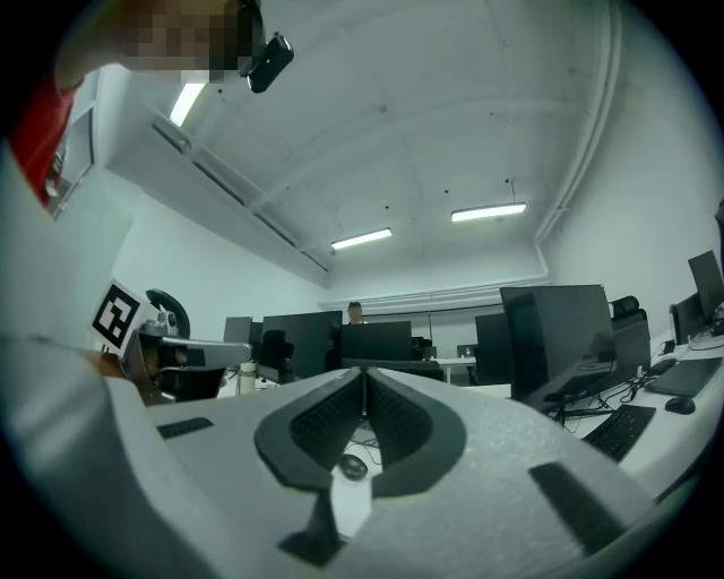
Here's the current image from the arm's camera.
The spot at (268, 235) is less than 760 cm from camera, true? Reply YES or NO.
YES
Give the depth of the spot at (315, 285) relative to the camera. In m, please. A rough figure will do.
4.43 m
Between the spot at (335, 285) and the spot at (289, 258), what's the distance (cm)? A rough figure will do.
153 cm
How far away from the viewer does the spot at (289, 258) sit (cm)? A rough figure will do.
379 cm
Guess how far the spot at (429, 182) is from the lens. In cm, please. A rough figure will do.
240 cm
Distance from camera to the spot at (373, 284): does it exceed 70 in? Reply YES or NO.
YES
